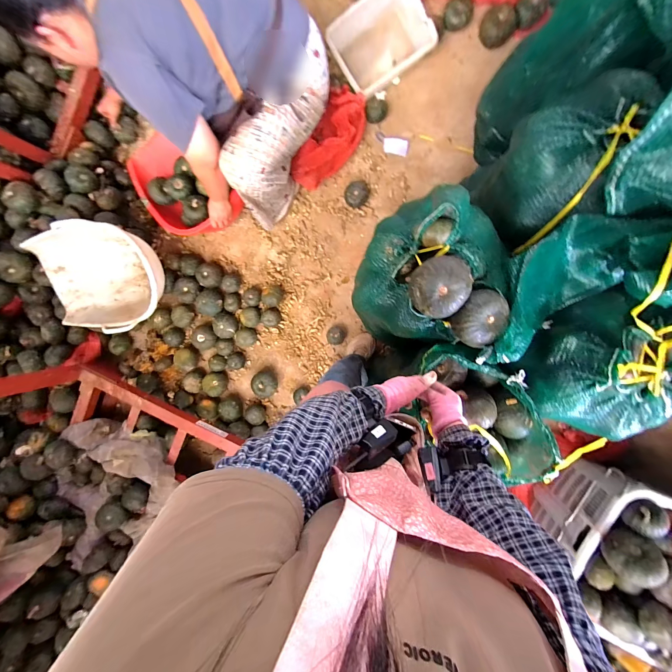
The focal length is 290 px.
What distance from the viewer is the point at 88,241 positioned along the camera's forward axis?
1049 millimetres

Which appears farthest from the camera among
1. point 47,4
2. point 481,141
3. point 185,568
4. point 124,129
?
point 124,129

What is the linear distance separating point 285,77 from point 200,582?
0.998 metres

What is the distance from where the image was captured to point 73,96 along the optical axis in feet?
3.397

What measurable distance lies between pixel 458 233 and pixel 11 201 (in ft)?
4.665

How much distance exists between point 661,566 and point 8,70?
7.920 ft

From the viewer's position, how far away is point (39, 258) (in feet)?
3.300

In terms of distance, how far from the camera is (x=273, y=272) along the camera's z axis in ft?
4.017

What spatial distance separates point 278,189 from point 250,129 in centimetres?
18.6

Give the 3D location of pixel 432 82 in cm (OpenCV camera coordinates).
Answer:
(33.9, -89.1, 100.9)

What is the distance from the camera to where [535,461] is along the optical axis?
620 millimetres

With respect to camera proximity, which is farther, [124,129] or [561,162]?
[124,129]

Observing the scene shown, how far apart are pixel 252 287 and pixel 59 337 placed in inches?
31.22

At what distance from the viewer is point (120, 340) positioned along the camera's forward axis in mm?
1276

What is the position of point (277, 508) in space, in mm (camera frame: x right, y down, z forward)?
(-40, 119, 197)

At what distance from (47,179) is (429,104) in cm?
138.6

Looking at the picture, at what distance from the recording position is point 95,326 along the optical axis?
1.157 m

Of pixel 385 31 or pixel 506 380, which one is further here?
pixel 385 31

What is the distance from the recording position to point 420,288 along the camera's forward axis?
21.20 inches

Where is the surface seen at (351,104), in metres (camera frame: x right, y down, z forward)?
(0.054, -0.811, 1.003)

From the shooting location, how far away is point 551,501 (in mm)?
1025

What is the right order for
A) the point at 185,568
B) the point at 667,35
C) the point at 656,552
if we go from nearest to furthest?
1. the point at 185,568
2. the point at 667,35
3. the point at 656,552

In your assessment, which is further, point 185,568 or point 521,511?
point 521,511
